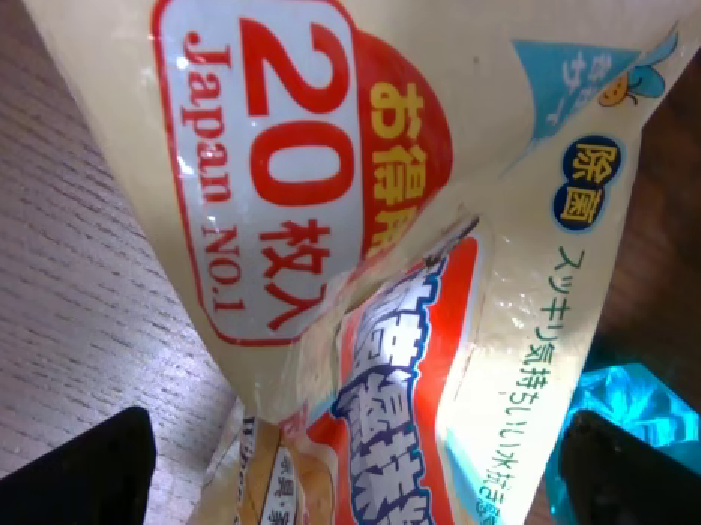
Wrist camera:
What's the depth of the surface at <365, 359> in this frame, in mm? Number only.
104

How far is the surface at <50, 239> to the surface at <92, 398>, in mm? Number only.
47

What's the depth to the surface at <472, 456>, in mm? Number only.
120

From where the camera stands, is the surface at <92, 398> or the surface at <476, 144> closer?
surface at <476, 144>

